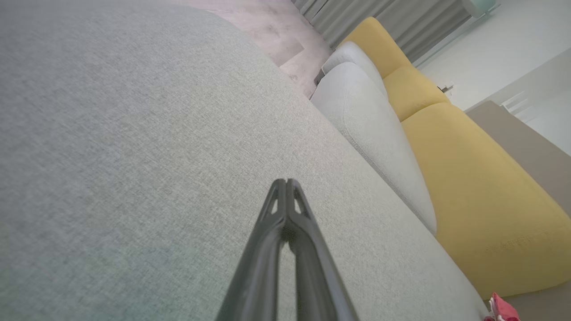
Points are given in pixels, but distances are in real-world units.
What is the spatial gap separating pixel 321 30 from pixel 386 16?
0.887 meters

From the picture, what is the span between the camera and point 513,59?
1573 millimetres

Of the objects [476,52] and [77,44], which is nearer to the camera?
[77,44]

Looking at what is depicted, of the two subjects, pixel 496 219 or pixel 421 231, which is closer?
pixel 421 231

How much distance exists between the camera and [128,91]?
0.158 meters

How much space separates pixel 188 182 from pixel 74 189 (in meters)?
0.061

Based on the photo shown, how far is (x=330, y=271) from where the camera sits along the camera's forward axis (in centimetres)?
6.1

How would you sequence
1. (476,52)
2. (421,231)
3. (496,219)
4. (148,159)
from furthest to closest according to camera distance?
1. (476,52)
2. (496,219)
3. (421,231)
4. (148,159)

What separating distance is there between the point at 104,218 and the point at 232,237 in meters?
0.076

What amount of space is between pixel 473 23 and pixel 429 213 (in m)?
3.232

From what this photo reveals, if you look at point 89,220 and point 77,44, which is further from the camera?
point 77,44

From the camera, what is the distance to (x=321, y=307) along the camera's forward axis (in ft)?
0.176

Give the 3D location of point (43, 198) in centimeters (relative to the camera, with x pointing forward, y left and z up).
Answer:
(10.1, 11.9, -1.4)

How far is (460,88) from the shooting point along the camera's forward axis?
1840 millimetres

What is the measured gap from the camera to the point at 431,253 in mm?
396

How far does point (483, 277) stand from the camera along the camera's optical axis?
68.1 centimetres

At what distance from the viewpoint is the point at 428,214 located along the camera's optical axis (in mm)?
719

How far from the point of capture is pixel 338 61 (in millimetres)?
1652

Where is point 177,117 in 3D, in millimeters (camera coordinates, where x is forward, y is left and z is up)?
(174, 87, 42)

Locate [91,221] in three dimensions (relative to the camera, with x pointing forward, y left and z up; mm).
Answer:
(110, 101, -27)

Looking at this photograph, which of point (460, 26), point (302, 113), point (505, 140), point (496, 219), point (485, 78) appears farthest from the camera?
point (460, 26)

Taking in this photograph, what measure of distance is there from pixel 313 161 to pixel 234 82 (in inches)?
5.28

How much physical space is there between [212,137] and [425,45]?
12.632ft
